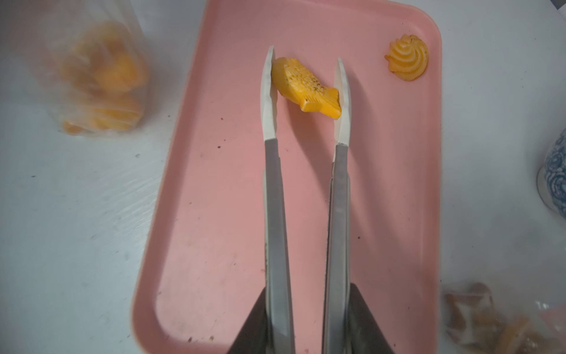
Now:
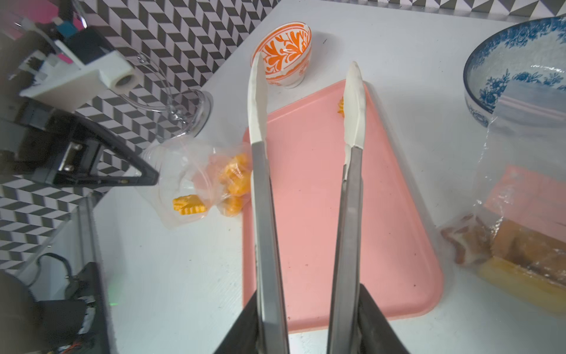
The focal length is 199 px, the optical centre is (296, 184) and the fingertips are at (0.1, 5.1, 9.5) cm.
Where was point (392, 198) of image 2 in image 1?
[410, 226]
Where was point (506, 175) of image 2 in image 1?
out of view
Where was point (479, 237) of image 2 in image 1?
[489, 326]
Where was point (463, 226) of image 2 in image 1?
[469, 295]
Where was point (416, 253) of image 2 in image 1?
[410, 306]
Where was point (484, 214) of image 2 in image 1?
[505, 302]
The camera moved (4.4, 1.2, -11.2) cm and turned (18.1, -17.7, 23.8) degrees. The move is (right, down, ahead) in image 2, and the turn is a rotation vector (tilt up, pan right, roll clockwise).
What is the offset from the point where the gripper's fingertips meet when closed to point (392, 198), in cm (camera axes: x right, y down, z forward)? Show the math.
In image 1: (410, 226)
Lens distortion: small
With the camera's turn undone = (410, 226) rotated by (-18.1, 17.7, -23.8) degrees = (559, 232)
Disparity in x = 559 - 392 = 167 px
Pixels from centre = 559 - 296 = 263 px
Depth = (focal length · move right - pixels from centre · move ahead) / disparity = (199 · 4.4 - 263 · (-11.2)) / 167 = (875.6 - (-2945.6)) / 167 = 3821.2 / 167 = 22.9 cm
Right of the camera = (x - centre x) · depth / focal length = (392 - 296) · 22.9 / 199 = 11.0 cm
Down from the camera = (y - centre y) · depth / focal length = (198 - 184) · 22.9 / 199 = 1.6 cm
From the fingertips = (right, down, depth) - fingertips = (11.0, 1.6, 22.9) - (0.1, 5.1, 9.5) = (10.9, -3.5, 13.4) cm
If I closed now, would that point be between the fingertips? no
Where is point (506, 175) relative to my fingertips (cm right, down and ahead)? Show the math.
In image 1: out of view, so can't triangulate
Depth ≈ 16.2 cm
Right of the camera = (x - centre x) · depth / focal length = (506 - 296) · 16.2 / 199 = 17.1 cm
Down from the camera = (y - centre y) · depth / focal length = (175 - 184) · 16.2 / 199 = -0.7 cm
From the fingertips = (right, down, depth) - fingertips = (17.1, -0.7, 16.2) - (0.1, 5.1, 9.5) = (17.0, -5.8, 6.7) cm
If I closed now, would that point be between the fingertips? no
